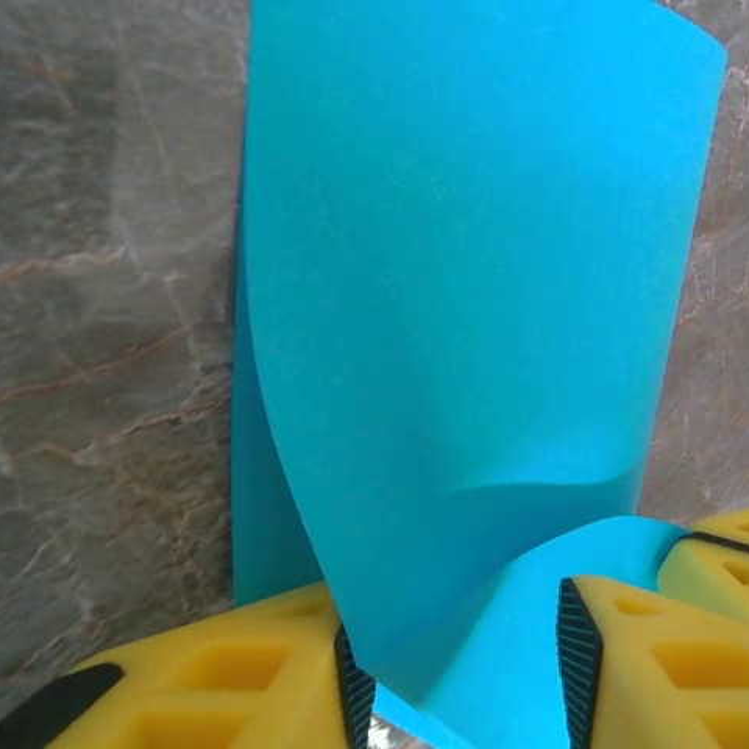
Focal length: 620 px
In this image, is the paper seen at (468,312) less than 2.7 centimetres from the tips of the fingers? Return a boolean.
false
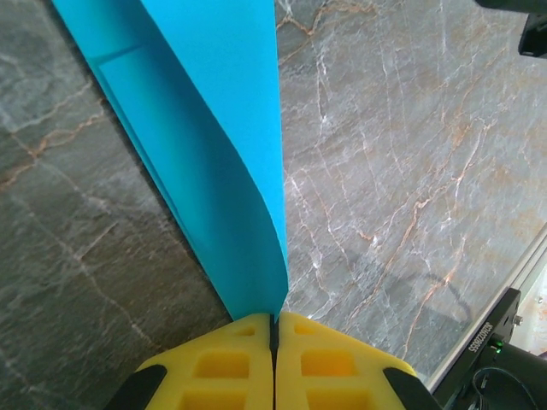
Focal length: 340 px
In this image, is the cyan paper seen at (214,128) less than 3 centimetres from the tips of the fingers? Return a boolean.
false
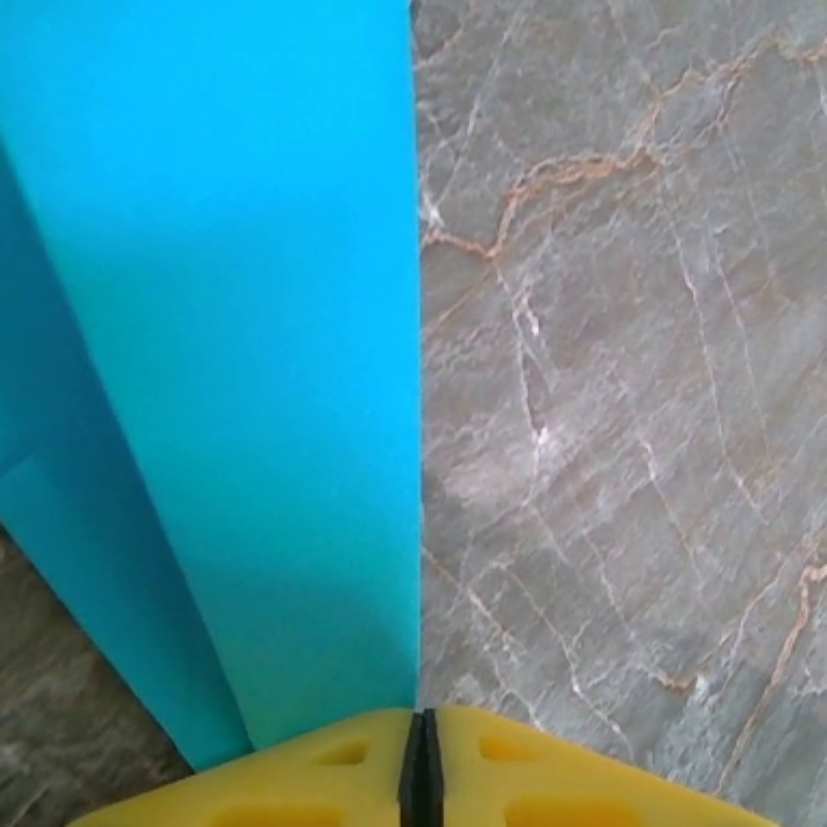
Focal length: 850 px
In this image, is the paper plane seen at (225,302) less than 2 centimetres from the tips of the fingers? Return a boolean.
false
